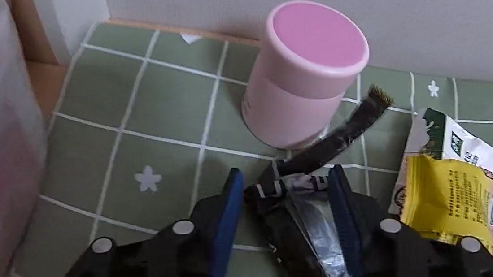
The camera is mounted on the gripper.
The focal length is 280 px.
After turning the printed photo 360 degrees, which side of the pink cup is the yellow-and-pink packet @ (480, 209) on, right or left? Right.
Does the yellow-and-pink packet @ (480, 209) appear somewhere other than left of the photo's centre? Yes.
